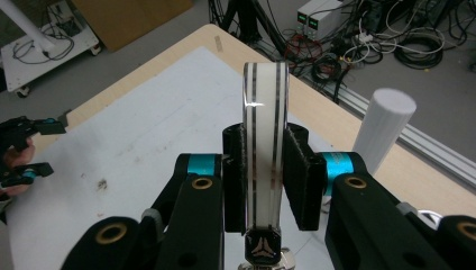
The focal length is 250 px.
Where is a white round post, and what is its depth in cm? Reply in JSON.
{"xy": [385, 127], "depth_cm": 12.3}
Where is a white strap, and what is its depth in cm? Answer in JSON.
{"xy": [265, 146], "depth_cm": 9.1}
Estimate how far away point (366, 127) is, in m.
0.135
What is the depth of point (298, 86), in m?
0.493
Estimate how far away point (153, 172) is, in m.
0.428
